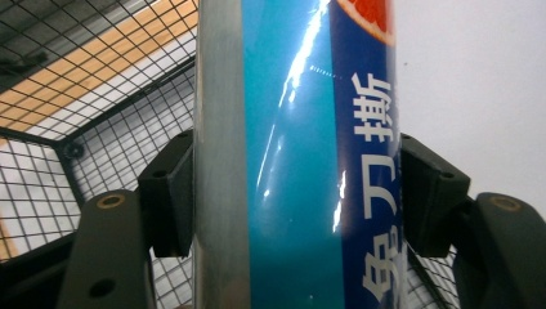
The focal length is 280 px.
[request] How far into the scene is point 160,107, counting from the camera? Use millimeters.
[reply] I'd say 244 millimeters.
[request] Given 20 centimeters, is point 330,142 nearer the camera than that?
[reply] Yep.
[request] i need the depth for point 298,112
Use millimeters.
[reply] 66 millimeters or so.
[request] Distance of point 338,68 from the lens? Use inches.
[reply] Close to 2.7 inches.
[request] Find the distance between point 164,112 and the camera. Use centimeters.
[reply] Depth: 24.3 centimeters.
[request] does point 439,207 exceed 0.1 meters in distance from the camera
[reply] Nope.
